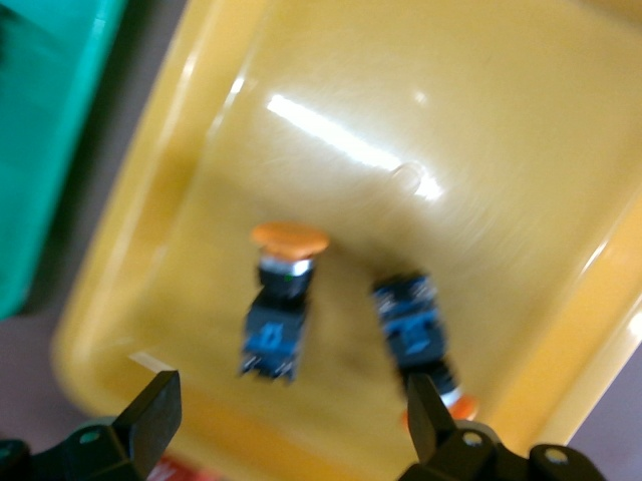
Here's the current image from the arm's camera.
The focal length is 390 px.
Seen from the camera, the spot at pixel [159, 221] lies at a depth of 9 in.
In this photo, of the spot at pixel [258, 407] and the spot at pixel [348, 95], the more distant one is the spot at pixel [258, 407].
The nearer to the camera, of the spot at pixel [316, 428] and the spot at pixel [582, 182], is the spot at pixel [582, 182].
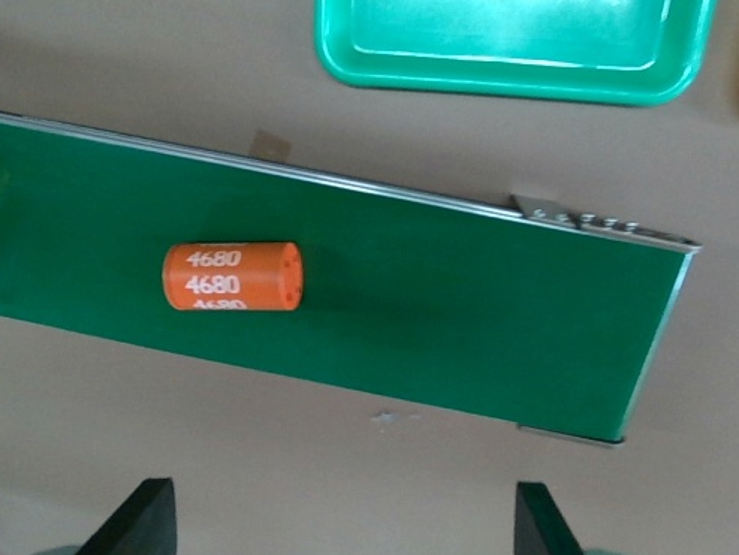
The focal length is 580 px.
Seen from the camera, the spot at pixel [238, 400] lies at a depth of 21 in.
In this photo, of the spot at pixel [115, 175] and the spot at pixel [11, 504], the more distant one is the spot at pixel [11, 504].
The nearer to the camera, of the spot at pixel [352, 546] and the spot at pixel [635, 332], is the spot at pixel [635, 332].
